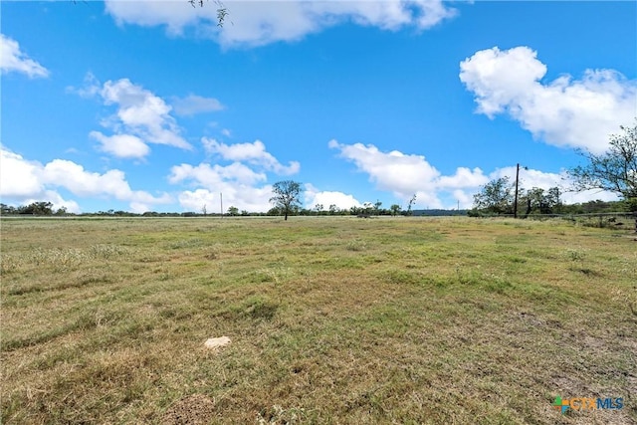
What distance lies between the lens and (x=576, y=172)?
73.5 ft

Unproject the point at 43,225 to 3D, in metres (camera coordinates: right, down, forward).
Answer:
(-30.67, 1.44, 32.22)

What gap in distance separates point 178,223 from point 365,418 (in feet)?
133

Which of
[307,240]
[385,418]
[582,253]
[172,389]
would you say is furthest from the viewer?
[307,240]

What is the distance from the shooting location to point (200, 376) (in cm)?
352

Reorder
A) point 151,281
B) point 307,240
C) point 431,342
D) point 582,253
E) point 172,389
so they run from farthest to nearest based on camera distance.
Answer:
point 307,240, point 582,253, point 151,281, point 431,342, point 172,389

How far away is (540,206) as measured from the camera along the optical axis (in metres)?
56.6

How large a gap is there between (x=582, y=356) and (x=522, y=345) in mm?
665

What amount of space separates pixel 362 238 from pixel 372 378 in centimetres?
1244

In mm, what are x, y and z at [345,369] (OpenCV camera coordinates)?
(339, 1949, 3582)

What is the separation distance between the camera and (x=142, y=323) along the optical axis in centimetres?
498

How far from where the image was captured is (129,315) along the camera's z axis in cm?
539

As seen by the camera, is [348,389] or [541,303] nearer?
[348,389]

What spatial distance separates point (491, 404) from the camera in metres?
2.90

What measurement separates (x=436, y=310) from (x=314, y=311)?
7.44 ft

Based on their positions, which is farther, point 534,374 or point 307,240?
point 307,240

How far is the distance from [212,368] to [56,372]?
6.21 feet

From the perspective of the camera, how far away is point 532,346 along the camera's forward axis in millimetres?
4062

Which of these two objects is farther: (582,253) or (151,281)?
(582,253)

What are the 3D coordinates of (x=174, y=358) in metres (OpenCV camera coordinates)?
(-1.95, 1.99, 3.93)

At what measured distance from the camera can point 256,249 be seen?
43.2 feet

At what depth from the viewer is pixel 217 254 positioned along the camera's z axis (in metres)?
12.0

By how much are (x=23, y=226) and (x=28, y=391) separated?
3889 cm
